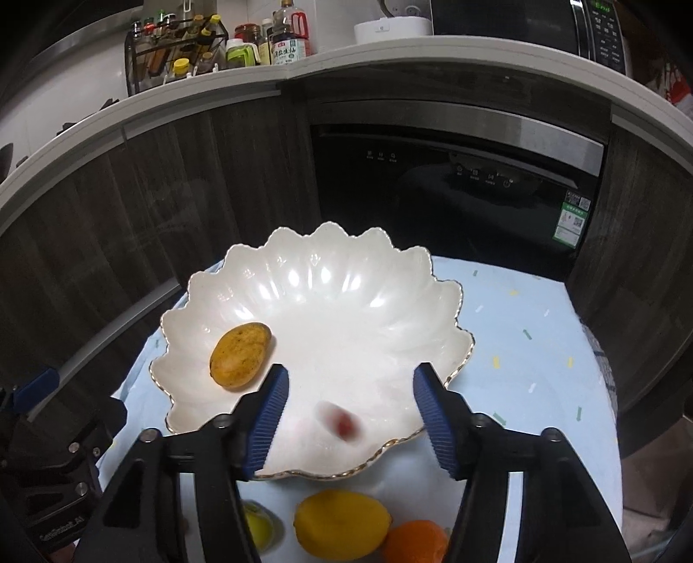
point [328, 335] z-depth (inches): 10.8
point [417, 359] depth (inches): 8.9
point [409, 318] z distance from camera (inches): 10.4
